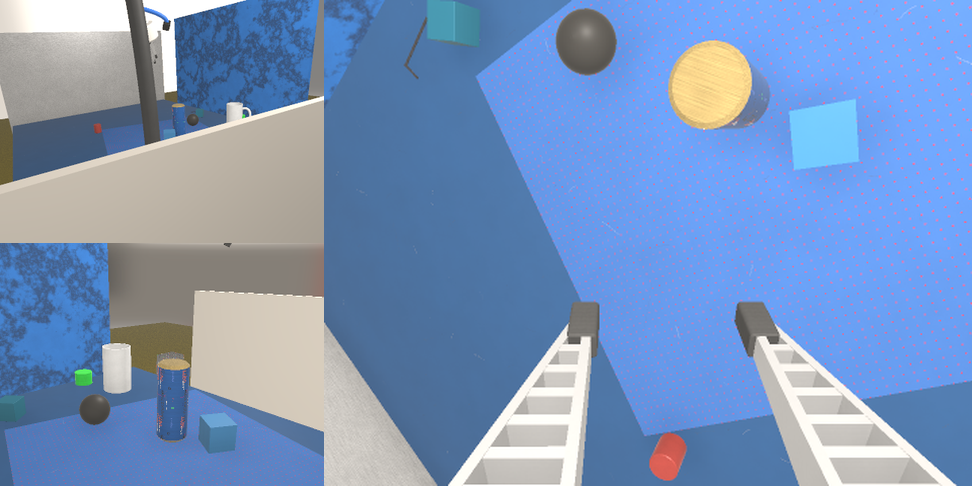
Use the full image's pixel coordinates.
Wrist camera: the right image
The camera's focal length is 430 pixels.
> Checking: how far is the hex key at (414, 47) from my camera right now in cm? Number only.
50.1
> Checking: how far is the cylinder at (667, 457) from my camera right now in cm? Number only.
47.1
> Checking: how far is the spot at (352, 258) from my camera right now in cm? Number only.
63.2
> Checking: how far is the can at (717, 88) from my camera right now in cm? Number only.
27.1
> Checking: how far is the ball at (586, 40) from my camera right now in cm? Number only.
37.4
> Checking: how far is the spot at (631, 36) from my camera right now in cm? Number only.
41.3
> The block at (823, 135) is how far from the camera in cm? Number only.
33.8
